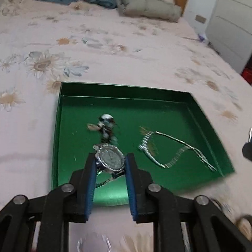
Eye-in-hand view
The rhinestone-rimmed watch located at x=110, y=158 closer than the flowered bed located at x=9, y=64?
yes
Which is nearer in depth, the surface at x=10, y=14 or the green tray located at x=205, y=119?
green tray located at x=205, y=119
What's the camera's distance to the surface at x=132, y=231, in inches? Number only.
6.8
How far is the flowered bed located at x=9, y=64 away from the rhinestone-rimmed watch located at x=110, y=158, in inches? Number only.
16.8
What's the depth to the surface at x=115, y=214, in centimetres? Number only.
18.3
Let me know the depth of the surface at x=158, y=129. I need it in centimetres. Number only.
30.4
